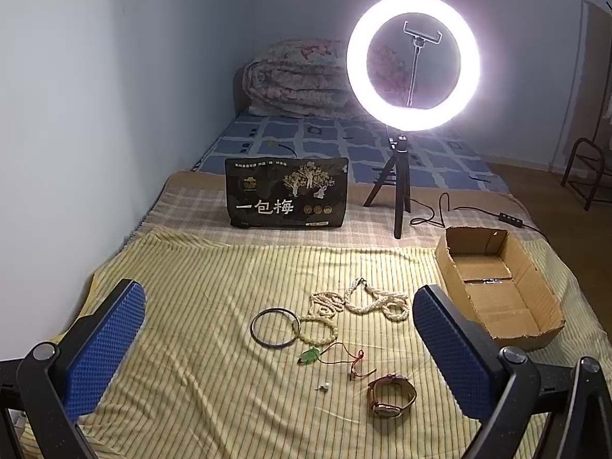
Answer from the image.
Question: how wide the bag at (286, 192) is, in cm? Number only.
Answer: 14.5

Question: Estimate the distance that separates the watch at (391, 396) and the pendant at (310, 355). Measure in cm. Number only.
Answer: 12.7

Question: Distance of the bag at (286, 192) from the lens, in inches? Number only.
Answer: 25.0

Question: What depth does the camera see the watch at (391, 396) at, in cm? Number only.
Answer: 33.7

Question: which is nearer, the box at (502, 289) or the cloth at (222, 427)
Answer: cloth

